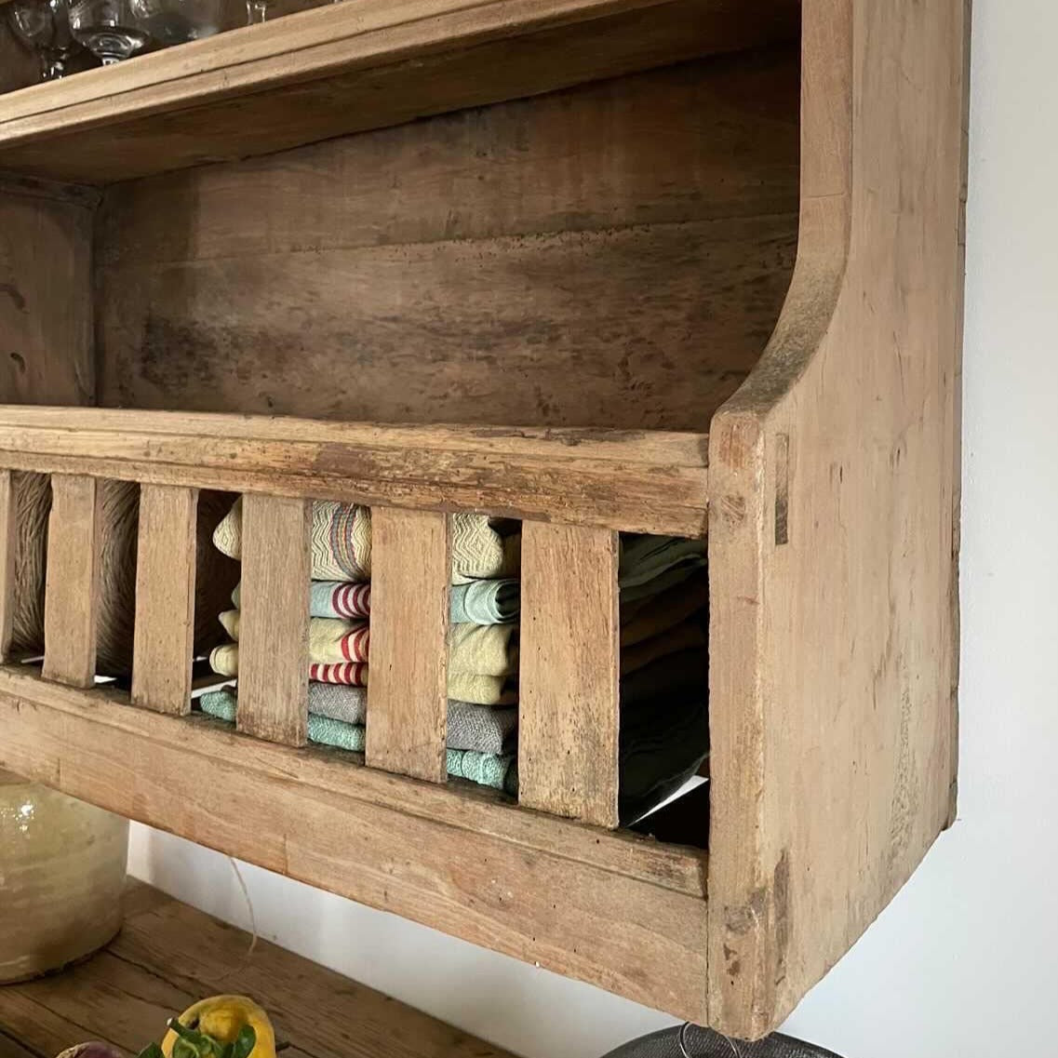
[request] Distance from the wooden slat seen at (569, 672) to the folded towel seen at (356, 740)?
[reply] 0.7 feet
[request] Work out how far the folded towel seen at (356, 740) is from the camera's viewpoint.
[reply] 4.1 feet
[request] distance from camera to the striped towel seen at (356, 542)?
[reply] 4.1 feet
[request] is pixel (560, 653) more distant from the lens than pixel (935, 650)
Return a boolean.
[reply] False
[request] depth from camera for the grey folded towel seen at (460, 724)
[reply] 3.9 feet
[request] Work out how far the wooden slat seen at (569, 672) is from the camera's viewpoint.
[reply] 3.6 feet
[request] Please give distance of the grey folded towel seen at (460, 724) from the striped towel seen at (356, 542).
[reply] 0.5 feet
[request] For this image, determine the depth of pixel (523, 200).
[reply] 5.1 feet
